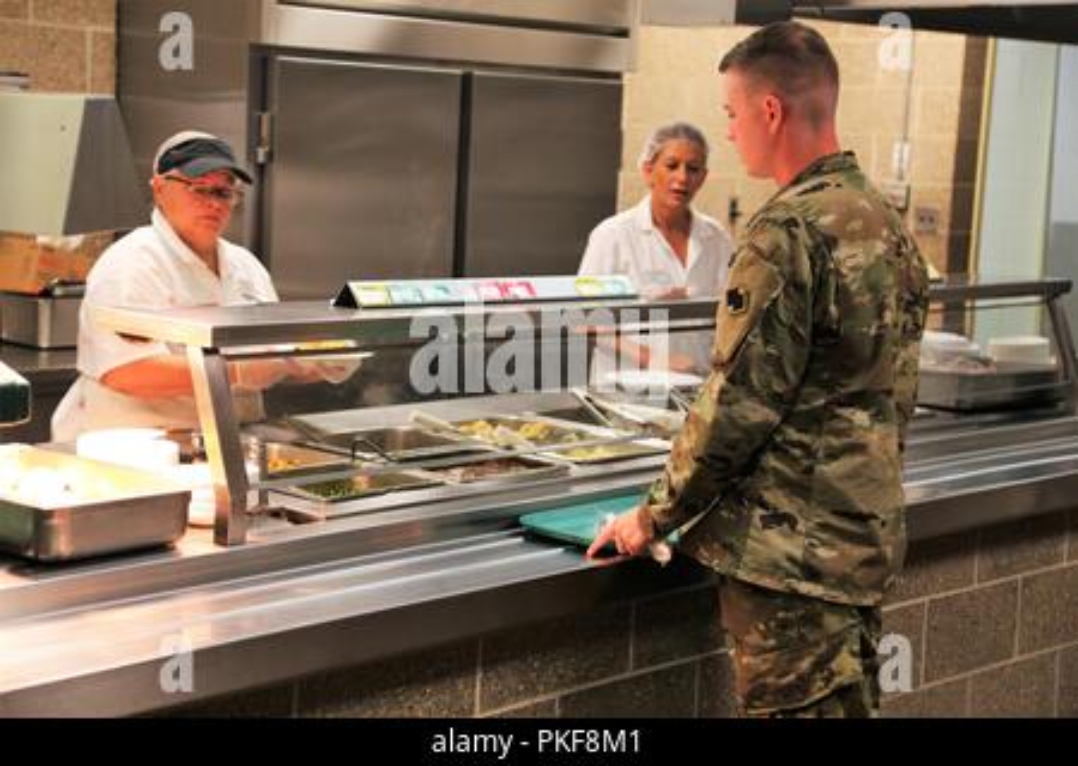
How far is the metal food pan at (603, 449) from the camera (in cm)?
345.1
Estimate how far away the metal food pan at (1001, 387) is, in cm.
427.0
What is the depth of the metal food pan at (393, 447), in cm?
310.9
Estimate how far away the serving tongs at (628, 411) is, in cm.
355.3
